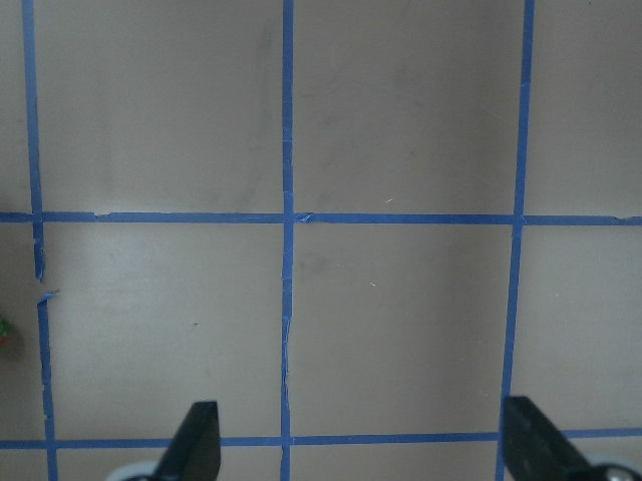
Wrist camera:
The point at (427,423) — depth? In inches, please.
19.8 inches
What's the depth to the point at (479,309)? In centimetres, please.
49.1 centimetres
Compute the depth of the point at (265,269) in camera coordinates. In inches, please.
18.6 inches
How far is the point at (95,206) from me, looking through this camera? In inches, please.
17.9 inches
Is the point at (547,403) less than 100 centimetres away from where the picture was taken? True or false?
true
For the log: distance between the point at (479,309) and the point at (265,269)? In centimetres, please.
22.9 centimetres
